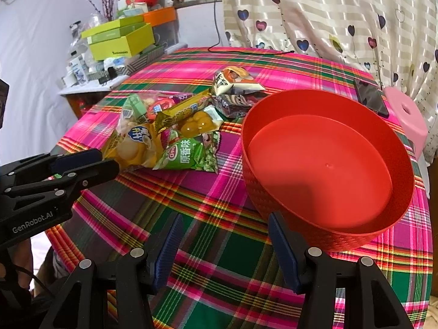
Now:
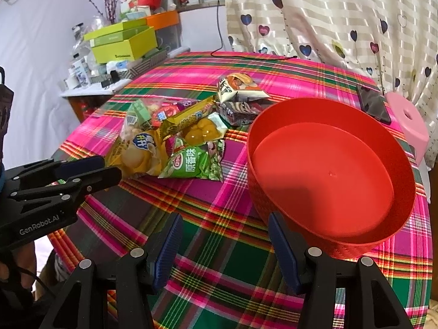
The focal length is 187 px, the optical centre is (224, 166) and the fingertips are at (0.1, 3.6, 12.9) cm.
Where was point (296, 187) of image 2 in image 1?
[293, 178]
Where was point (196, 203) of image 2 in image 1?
[190, 195]
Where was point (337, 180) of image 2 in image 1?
[334, 172]
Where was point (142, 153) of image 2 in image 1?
[137, 145]
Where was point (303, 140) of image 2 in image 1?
[299, 132]
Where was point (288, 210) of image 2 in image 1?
[284, 201]
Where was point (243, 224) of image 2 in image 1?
[238, 215]
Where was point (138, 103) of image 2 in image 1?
[134, 96]
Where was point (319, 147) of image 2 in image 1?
[316, 139]
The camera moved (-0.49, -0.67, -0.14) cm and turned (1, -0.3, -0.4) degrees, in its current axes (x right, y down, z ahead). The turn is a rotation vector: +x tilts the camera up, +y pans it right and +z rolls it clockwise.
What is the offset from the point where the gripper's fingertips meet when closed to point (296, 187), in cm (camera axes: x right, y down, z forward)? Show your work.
Same point in image 1: (293, 178)
Lens distortion: small
Corrected for the turn = (293, 178) rotated by (-1, 0.3, 0.4) degrees = (294, 182)
Disparity in y = 182 − 187 = -5 px, too small to triangulate
Depth by eye ≈ 20.4 cm
Right of the camera ≈ 8.4 cm
Down from the camera ≈ 2.4 cm
From the fingertips = (right, down, depth) − fingertips = (8.4, 2.4, 20.4) − (0.1, 3.6, 12.9) = (8.3, -1.2, 7.5) cm
Would closing now pinch that exact spot? no
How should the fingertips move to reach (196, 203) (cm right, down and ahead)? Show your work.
Same point in image 1: (190, 195)
Lens distortion: small
Corrected for the turn = (190, 195) rotated by (-1, 0.3, 0.4) degrees = (191, 198)
Disparity in x = 191 − 196 = -5 px, too small to triangulate
Depth by eye ≈ 21.2 cm
Right of the camera ≈ -3.3 cm
Down from the camera ≈ 4.3 cm
From the fingertips = (right, down, depth) − fingertips = (-3.3, 4.3, 21.2) − (0.1, 3.6, 12.9) = (-3.4, 0.7, 8.3) cm
Would closing now pinch that exact spot? no
